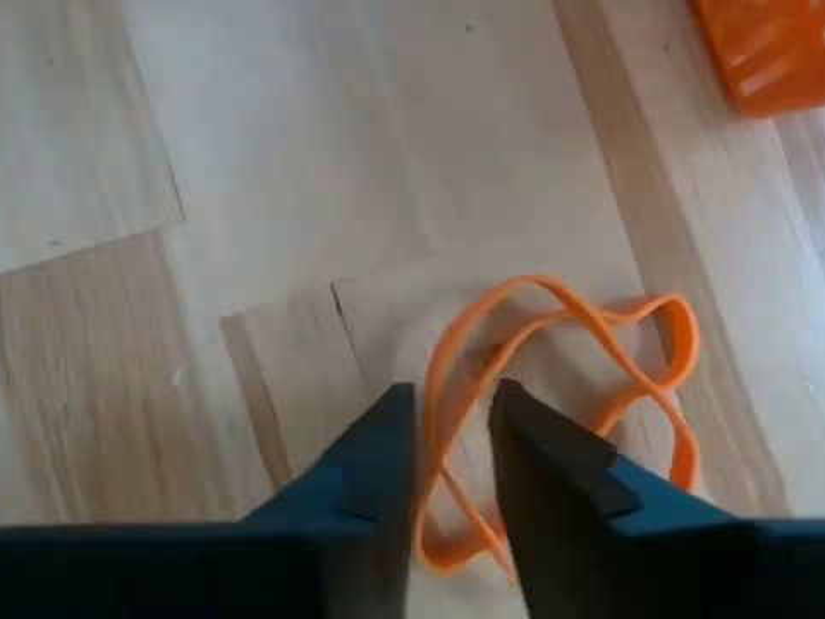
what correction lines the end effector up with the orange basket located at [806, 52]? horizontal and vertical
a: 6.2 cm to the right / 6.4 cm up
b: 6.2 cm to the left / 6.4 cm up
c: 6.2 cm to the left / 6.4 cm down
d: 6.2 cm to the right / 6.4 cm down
a: 6.2 cm to the right / 6.4 cm up
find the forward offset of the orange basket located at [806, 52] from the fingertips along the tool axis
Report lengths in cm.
1.6 cm.
